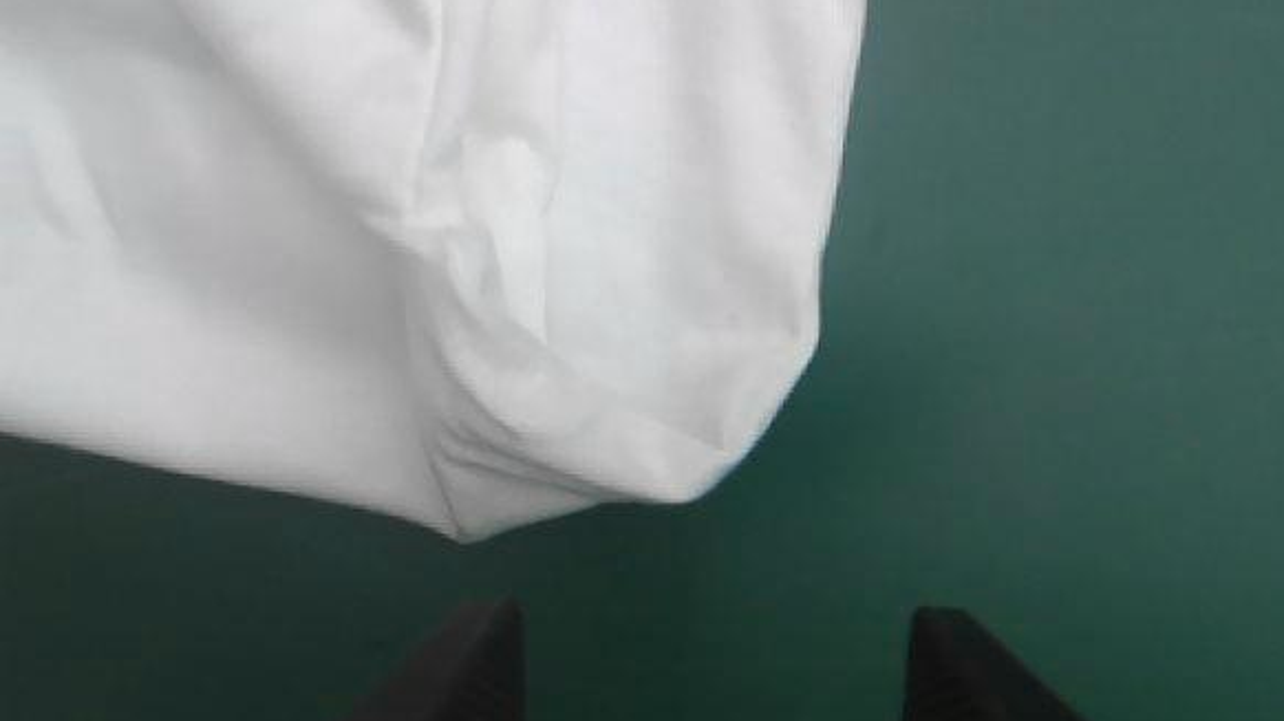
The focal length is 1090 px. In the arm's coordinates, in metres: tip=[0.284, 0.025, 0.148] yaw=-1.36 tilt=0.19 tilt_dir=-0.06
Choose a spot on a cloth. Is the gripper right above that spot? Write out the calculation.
Cloth: at (393, 126)
Going straight down, the gripper lands at: (691, 512)
Gap right in the image ≈ -0.045 m
Gap up in the image ≈ 0.064 m
Image right, in the arm's axes = (cos(yaw), sin(yaw)) = (cos(-1.36), sin(-1.36)) = (0.209, -0.978)
Image up, in the arm's axes = (-sin(yaw), cos(yaw)) = (0.978, 0.209)
Move = gap right × image right + gap up × image up = -0.045 × (0.209, -0.978) + 0.064 × (0.978, 0.209) = (0.053, 0.057) m
New position = tip + move = (0.284, 0.025) + (0.053, 0.057) = (0.337, 0.082) m
Length of the move = √(0.053² + 0.057²) = 0.078 m
Lined up (within 0.02 m)? 0.078 ≥ 0.02, so no
